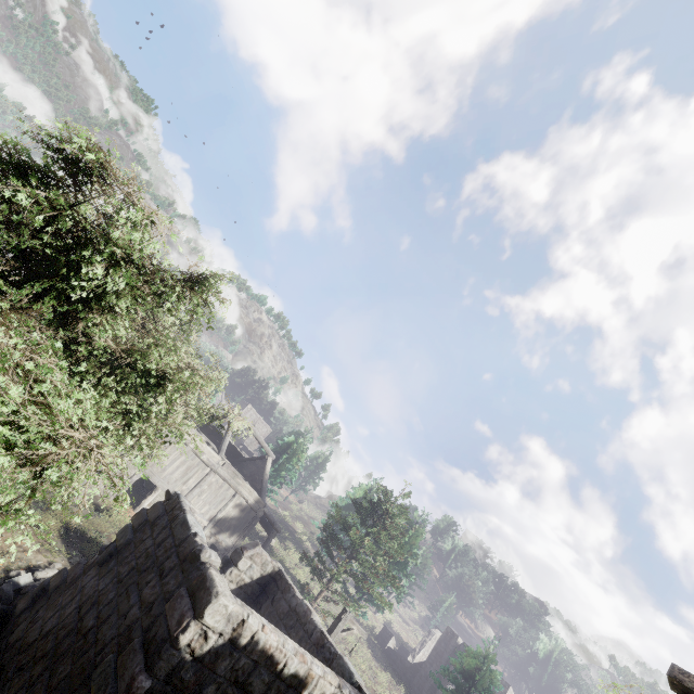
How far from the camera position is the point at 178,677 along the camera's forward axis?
5.20 meters

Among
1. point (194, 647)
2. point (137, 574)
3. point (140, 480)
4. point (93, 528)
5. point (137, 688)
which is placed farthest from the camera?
point (140, 480)

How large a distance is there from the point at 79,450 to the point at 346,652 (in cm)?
3209

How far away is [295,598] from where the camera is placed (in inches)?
433

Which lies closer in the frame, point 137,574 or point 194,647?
point 194,647

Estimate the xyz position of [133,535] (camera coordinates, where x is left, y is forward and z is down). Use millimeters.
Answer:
(4975, 8102, 4393)

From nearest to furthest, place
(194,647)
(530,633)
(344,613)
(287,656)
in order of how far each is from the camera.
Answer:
(194,647) → (287,656) → (344,613) → (530,633)

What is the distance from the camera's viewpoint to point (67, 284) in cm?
486

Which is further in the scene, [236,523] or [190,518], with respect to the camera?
[236,523]

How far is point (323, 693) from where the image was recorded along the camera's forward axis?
6.73m

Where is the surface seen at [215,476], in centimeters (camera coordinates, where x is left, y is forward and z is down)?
(827, 2178, 813)

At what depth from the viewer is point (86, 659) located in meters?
5.75

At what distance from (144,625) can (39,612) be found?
4075 mm

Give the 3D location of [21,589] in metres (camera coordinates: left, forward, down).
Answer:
(8.82, 9.39, 6.56)

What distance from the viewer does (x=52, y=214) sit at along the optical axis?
162 inches

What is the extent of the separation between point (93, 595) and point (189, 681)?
10.6 feet

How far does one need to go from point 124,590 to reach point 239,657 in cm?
272

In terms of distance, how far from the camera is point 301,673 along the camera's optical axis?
21.1 feet

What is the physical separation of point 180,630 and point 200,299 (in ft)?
16.5

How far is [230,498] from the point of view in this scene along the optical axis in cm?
2233

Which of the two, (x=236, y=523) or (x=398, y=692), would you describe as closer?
(x=236, y=523)

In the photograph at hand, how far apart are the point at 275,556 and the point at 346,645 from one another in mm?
9126

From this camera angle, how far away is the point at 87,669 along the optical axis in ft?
18.3
